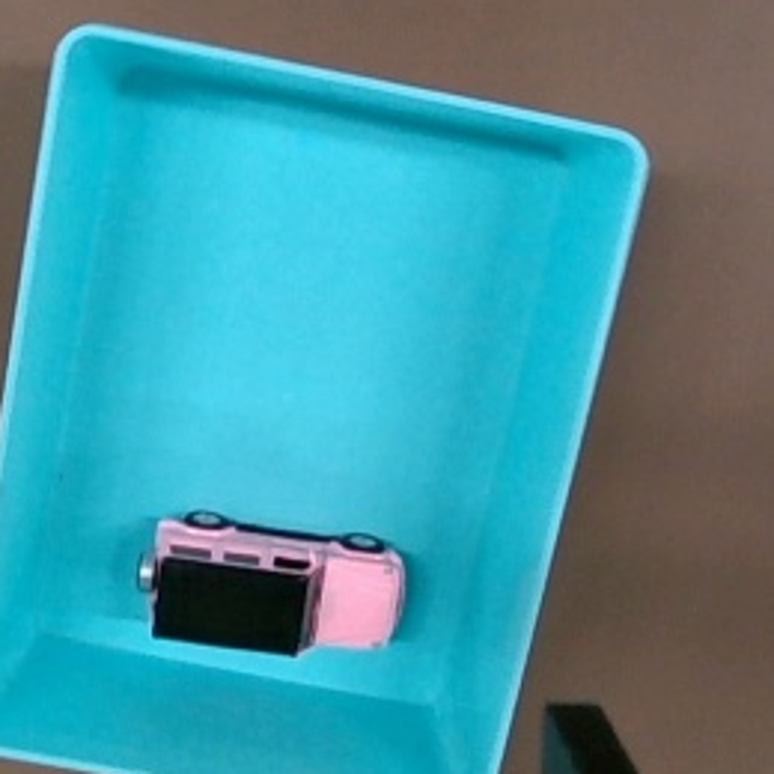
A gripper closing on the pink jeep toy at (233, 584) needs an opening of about 0.06 meters.
